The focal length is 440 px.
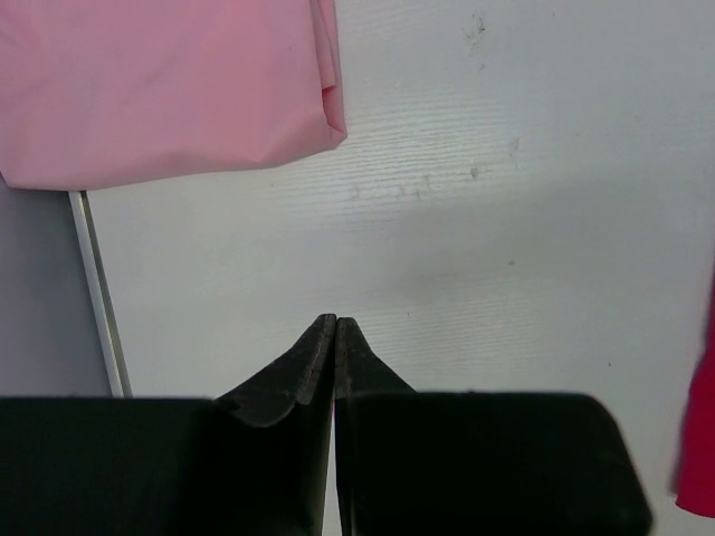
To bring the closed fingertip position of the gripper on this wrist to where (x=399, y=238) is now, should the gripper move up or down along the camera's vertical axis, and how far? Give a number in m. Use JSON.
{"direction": "up", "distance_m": 0.041}

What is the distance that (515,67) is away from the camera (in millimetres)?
262

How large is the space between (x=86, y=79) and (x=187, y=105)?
0.248ft

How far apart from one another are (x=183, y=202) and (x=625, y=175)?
0.953 feet

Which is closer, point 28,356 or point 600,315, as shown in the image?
point 600,315

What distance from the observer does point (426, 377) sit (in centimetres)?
30.5

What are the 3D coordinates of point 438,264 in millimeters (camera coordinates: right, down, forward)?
(57, -7, 290)

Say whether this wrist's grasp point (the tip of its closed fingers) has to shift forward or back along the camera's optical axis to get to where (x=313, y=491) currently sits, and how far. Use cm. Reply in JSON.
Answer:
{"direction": "back", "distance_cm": 7.3}

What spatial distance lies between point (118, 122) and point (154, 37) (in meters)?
0.058

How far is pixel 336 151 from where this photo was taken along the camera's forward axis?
0.288 m

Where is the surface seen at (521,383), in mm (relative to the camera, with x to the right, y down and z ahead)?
(114, 74, 295)

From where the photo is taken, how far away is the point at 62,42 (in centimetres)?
28.5

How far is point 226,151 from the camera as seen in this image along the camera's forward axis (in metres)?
0.275

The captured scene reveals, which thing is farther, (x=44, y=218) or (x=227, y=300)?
(x=44, y=218)

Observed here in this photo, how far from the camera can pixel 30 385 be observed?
0.321 m

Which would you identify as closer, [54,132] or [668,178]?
[668,178]

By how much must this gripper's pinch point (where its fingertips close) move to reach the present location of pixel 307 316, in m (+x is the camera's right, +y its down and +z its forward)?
(-0.026, 0.013, 0.161)

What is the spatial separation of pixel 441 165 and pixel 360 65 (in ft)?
0.270

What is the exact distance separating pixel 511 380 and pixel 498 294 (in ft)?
0.198

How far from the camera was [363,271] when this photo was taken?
0.299 metres

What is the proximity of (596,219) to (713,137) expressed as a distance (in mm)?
77

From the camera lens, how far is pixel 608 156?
0.263 metres

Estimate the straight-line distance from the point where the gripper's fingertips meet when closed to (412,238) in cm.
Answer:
15.3

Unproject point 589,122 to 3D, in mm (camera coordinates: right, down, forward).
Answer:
(143, -92, 261)

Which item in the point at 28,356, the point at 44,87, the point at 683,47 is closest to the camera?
the point at 683,47

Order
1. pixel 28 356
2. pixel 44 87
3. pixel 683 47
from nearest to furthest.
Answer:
pixel 683 47 < pixel 44 87 < pixel 28 356

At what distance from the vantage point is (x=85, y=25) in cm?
27.9
